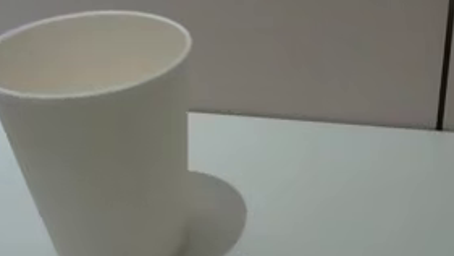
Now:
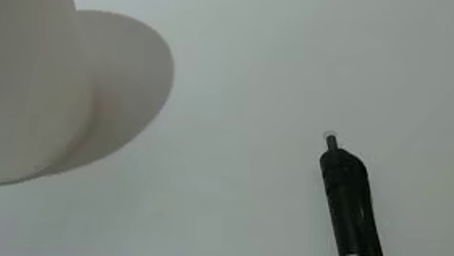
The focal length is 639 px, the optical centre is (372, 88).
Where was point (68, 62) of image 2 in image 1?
[177, 197]
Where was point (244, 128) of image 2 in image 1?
out of view
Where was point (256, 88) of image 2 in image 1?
[307, 235]
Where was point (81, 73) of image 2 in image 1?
[182, 208]
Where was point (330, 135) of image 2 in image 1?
out of view
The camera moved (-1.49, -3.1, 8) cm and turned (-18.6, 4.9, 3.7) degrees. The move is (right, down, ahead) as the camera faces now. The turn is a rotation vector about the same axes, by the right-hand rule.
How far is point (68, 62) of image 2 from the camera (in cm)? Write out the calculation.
Match in image 1: (177, 197)
Lens distortion: small
With the camera's turn undone = (177, 197) rotated by (18.6, -4.9, -3.7) degrees = (117, 2)
Disparity in y = 2 - 62 = -60 px
Pixels from centre = 2 - 88 = -86 px
Depth = (focal length * move down - pixels from centre * move ahead) / disparity = (639 * (-3.1) - (-86) * 8) / (-60) = (-1980.9 - (-688)) / (-60) = -1292.9 / (-60) = 21.5 cm
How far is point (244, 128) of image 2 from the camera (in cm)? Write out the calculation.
Match in image 1: out of view, so can't triangulate
Depth ≈ 25.3 cm
